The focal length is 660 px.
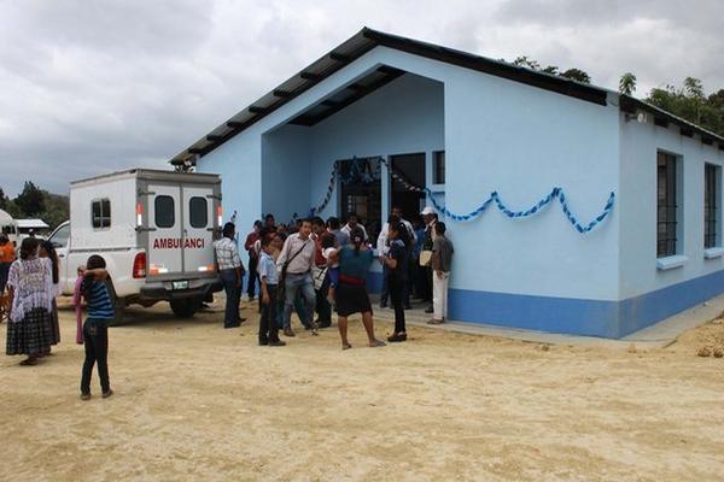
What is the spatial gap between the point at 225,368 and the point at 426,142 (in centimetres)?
700

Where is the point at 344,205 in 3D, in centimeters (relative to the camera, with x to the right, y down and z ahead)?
(-39, -79, 1466)

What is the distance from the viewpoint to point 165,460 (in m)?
4.59

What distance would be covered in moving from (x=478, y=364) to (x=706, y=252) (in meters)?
7.49

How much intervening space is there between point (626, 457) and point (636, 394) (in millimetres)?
1840

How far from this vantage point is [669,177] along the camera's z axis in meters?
11.4

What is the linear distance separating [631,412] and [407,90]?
9038 millimetres

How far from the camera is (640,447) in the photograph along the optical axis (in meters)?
4.70

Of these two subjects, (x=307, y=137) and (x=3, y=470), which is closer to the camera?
(x=3, y=470)

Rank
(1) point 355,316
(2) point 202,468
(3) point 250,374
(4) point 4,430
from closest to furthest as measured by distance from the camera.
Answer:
(2) point 202,468 → (4) point 4,430 → (3) point 250,374 → (1) point 355,316

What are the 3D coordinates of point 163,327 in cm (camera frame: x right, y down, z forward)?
(-332, 145, 1112)

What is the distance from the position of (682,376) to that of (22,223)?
40949mm

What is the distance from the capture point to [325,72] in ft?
41.5

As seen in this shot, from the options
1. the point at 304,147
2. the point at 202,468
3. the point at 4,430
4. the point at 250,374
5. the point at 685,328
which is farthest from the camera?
the point at 304,147

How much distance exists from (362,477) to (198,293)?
24.7 ft

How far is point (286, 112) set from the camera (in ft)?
44.3

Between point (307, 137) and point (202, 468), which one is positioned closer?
point (202, 468)

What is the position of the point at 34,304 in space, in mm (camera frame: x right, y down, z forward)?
(-3917, 757, 7941)

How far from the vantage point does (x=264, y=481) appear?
165 inches

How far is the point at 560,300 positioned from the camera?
9.38m

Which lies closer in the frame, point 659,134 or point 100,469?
point 100,469

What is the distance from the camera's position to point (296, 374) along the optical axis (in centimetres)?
715

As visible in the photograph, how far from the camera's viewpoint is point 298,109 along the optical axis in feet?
43.5
